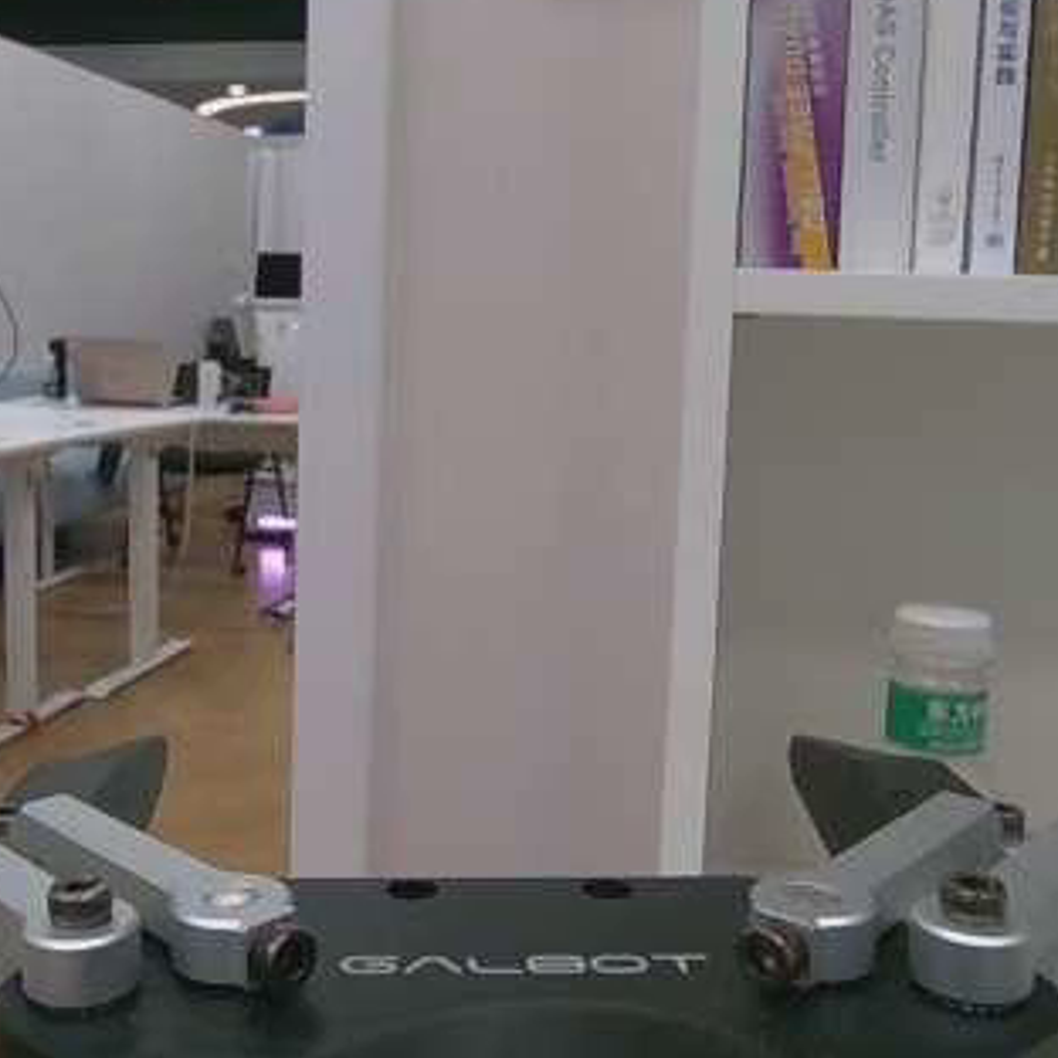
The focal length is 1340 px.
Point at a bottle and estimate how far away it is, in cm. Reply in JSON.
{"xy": [937, 642], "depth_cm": 54.9}
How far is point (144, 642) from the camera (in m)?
3.804
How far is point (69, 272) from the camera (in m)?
5.857
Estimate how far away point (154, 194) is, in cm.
650.0
